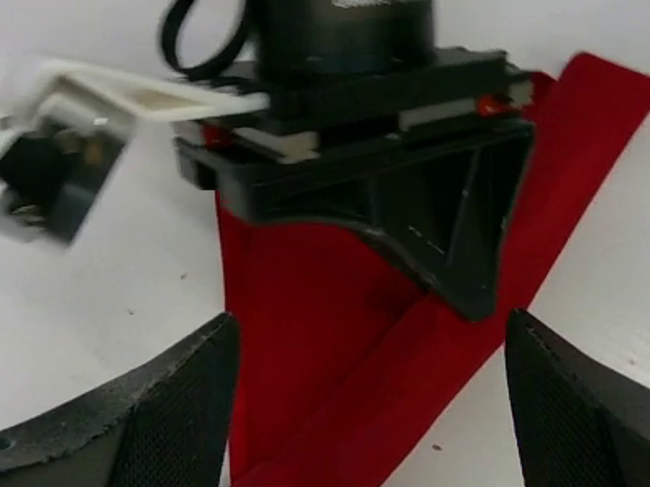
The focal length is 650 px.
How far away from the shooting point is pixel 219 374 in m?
0.133

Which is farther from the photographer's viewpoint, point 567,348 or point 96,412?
point 567,348

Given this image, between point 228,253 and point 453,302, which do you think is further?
point 228,253

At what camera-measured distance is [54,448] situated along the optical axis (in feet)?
0.258

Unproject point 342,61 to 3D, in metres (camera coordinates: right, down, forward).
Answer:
(0.005, -0.050, 0.177)

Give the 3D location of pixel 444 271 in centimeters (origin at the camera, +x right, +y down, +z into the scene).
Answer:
(4.1, 1.0, 22.0)

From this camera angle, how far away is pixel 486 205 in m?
0.221

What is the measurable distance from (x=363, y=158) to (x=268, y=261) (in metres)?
0.125

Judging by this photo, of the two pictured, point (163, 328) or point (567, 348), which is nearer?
point (567, 348)

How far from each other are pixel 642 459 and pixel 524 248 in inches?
7.87

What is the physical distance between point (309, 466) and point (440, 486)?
5.2cm

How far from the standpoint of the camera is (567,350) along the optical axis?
117 mm

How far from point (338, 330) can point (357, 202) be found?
99 millimetres

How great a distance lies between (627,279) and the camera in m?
0.256

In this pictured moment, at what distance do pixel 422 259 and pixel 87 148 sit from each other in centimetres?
10.9

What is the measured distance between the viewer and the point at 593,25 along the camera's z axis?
11.83 inches

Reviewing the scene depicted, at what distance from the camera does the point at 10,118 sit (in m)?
0.142

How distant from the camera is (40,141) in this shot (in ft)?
0.481

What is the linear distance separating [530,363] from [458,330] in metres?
0.131

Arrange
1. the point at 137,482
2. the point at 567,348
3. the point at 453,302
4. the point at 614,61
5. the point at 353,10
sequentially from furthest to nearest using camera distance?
1. the point at 614,61
2. the point at 453,302
3. the point at 353,10
4. the point at 567,348
5. the point at 137,482

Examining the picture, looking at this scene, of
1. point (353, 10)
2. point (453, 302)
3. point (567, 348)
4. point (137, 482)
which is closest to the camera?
point (137, 482)

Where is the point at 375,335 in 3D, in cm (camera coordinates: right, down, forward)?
(2.1, 3.9, 27.1)

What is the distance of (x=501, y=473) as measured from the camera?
0.242 metres
